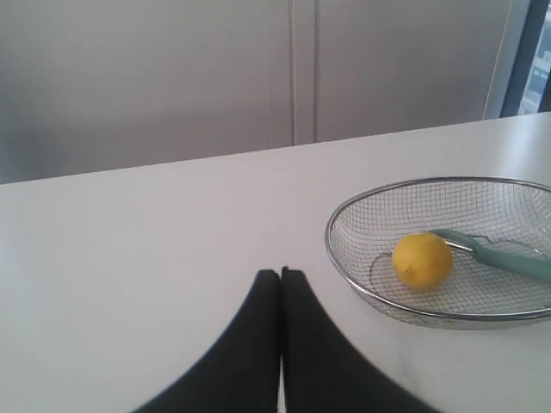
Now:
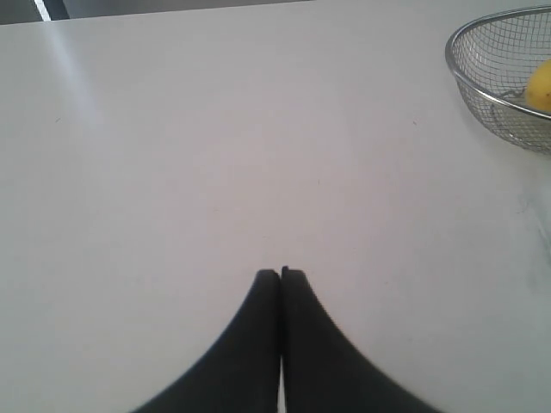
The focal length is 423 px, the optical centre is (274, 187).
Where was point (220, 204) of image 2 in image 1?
out of view
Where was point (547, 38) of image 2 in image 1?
[399, 215]
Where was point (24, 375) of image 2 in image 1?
out of view
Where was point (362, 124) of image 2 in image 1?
hidden
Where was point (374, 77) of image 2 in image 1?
[270, 250]
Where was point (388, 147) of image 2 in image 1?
hidden
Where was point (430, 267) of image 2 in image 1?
out of view
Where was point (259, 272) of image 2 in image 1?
on the gripper
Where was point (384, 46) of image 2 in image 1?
[277, 213]
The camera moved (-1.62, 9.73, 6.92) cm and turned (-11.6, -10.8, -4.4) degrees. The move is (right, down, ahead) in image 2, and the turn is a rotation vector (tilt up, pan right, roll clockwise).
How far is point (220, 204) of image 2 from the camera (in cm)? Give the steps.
Same point in image 1: out of view, so can't triangulate
Estimated depth ≈ 33.2 cm
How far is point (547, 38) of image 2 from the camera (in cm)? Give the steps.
Same point in image 1: (399, 215)
Lens distortion: small
Corrected for the turn = (399, 215) rotated by (11.6, 10.8, 4.4) degrees = (494, 141)
Shift in y = 141 - 38 = 103 px
Pixels from centre = 141 - 187 = -46 px
Depth = (focal length * move down - pixels from centre * move ahead) / shift = (423 * 9.73 - (-46) * 6.92) / 103 = (4115.79 - (-318.32)) / 103 = 4434.11 / 103 = 43.0 cm
